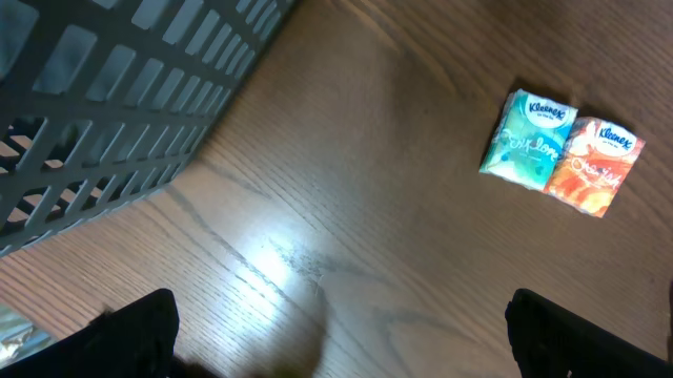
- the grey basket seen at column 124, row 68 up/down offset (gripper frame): Up 5.4 cm.
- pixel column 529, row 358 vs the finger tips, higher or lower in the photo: Lower.
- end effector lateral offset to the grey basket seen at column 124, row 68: Left 9.6 cm.
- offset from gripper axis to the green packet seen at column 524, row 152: Right 15.5 cm, then down 2.5 cm.
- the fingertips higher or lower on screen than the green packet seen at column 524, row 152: Lower.
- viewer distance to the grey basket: 15.2 cm.
